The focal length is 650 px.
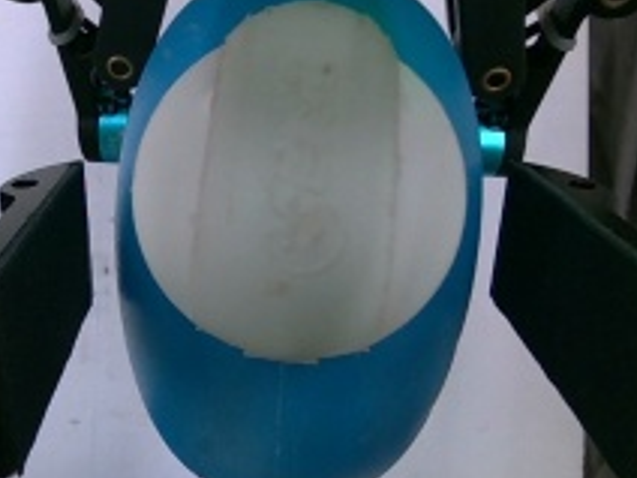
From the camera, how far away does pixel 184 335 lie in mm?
88

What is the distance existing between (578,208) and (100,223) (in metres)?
0.343

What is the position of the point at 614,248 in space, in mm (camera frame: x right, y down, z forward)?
(35, 1, 84)

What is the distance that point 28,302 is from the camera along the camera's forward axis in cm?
8.4

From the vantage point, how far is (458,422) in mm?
417

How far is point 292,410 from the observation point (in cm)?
9.3

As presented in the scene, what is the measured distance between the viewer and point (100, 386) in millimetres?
393

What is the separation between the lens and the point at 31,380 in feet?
0.284

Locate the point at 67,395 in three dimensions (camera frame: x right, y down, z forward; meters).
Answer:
(-0.154, 0.096, 0.391)

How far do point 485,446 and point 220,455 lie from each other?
35.0 centimetres

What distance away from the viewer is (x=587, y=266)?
90 mm

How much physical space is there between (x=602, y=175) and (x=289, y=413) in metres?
0.404

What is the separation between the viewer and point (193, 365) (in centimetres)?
9.1

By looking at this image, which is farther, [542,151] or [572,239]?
[542,151]

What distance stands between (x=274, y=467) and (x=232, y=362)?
0.023 m

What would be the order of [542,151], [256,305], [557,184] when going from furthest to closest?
[542,151], [557,184], [256,305]

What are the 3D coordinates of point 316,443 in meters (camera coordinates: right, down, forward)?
(-0.001, 0.030, 0.098)

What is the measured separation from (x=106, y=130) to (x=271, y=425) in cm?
7.7

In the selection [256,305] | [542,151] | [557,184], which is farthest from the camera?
[542,151]

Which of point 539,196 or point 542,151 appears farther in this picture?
point 542,151

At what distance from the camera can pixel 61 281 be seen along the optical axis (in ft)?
0.324

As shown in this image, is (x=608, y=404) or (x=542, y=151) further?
(x=542, y=151)
